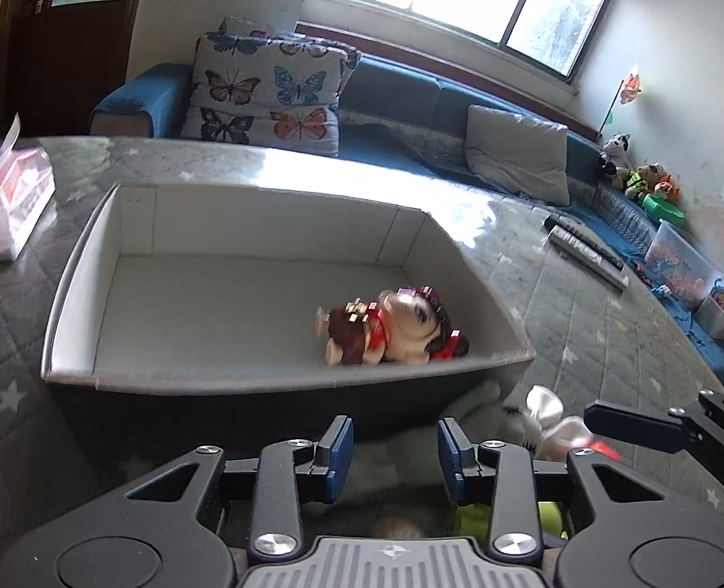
Question: How far does the camera sit from the grey open box at (83, 292)?
Answer: 20cm

Question: The surface at (335, 94) vs the surface at (407, 285): how much deeper into the scene is the first?
Answer: 113cm

Question: What's the depth to the surface at (185, 336)?
Answer: 27cm

Question: What's the distance from my viewpoint to the surface at (508, 158)?
Answer: 189cm

Question: what depth is the surface at (552, 238) at
Answer: 62cm

Question: Compare the depth of the surface at (343, 279) and the surface at (458, 162); which is closer to the camera?
Answer: The surface at (343, 279)

